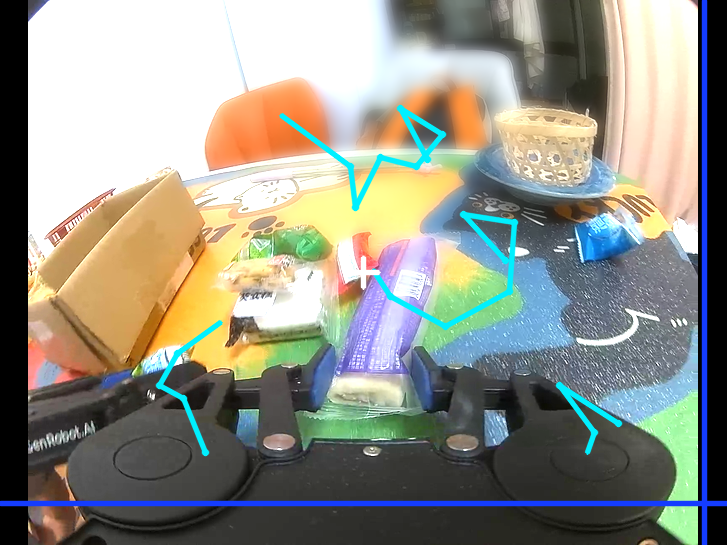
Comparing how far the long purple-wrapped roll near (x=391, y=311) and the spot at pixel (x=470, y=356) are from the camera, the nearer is the long purple-wrapped roll near (x=391, y=311).
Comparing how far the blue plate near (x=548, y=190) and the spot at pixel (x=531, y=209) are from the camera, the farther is the spot at pixel (x=531, y=209).
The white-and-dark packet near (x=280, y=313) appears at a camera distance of 19.3 cm.
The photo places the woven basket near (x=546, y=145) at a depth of 23.7 cm.
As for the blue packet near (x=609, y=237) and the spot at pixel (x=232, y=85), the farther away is the spot at pixel (x=232, y=85).
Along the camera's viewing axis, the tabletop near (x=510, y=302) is 19.6 cm out.
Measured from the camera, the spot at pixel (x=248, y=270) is 19.6 cm away.
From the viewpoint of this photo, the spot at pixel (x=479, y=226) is 26.9 cm away.
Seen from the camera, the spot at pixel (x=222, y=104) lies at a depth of 99.8 cm.
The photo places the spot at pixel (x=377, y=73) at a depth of 99.2 cm.
